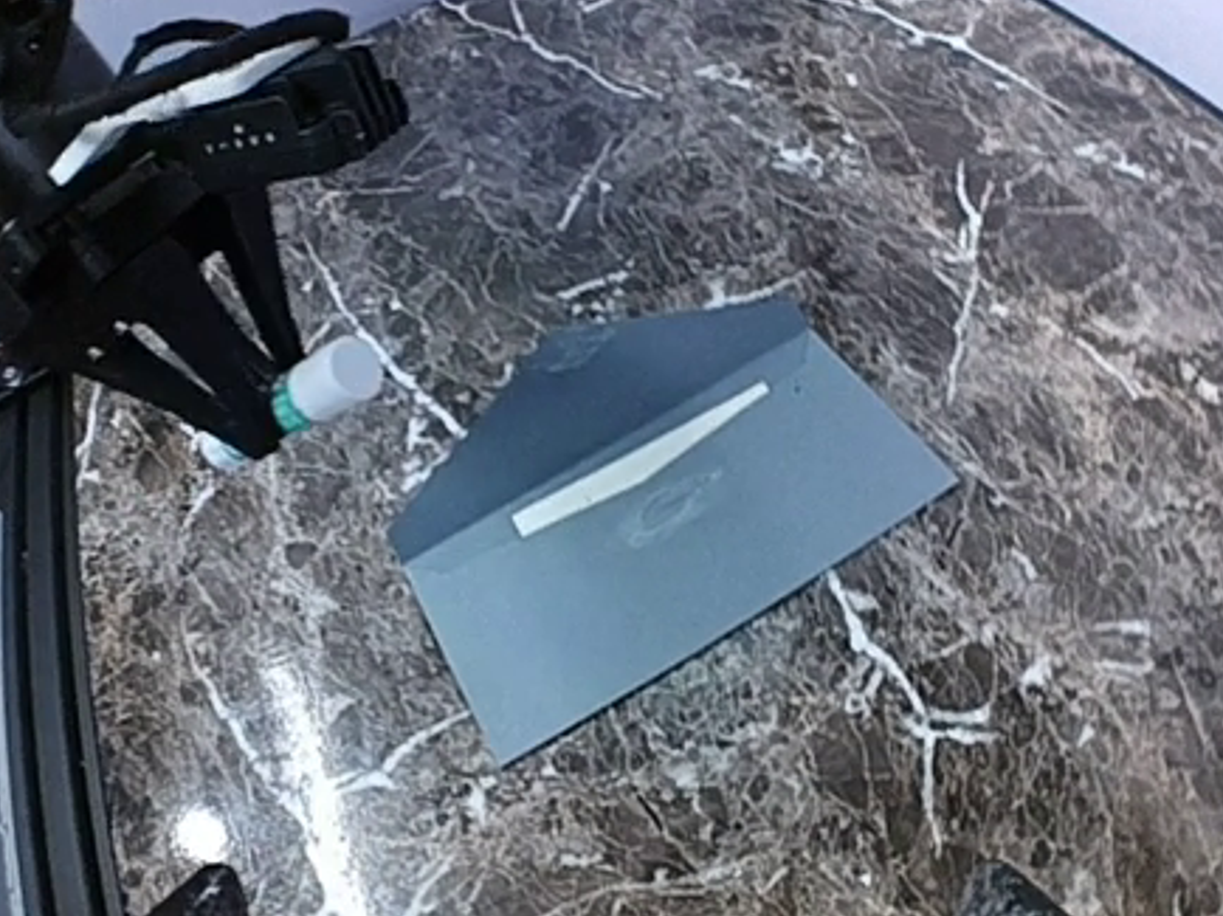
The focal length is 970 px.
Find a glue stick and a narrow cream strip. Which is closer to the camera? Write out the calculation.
Glue stick: pixel (308, 384), depth: about 27.9 cm
Narrow cream strip: pixel (641, 460), depth: about 42.6 cm
Comparison: 27.9 < 42.6
Answer: glue stick
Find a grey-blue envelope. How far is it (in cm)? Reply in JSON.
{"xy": [680, 511], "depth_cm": 40.5}
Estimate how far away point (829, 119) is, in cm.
54.7
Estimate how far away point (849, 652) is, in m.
0.354
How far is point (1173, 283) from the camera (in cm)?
41.8
